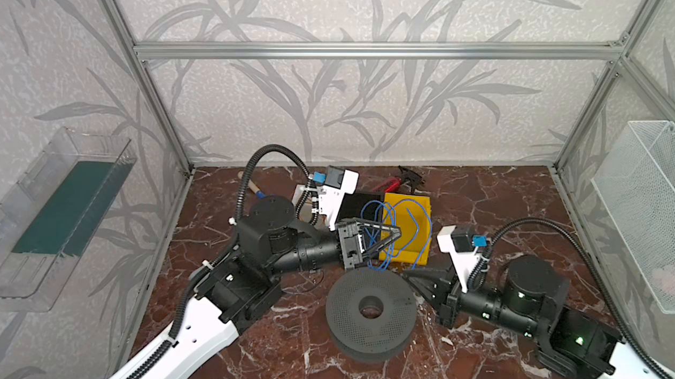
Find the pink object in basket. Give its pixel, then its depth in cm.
(664, 277), 74.9 cm
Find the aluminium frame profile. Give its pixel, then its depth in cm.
(144, 52), 95.7 cm
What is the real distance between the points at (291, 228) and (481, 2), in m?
0.735
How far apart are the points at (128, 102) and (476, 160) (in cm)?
101.2
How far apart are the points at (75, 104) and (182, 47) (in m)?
0.280
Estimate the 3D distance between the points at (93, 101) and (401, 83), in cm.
73.2
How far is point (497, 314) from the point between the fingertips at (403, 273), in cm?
15.5
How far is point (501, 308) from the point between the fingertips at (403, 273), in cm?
15.9
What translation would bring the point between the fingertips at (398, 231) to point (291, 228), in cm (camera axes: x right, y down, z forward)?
-14.6, -1.3, -10.0
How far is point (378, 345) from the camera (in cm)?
81.4
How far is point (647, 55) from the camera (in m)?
0.919
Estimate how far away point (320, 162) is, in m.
1.281
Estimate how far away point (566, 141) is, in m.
1.202
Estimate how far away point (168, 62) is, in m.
1.009
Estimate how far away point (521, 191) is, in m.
1.174
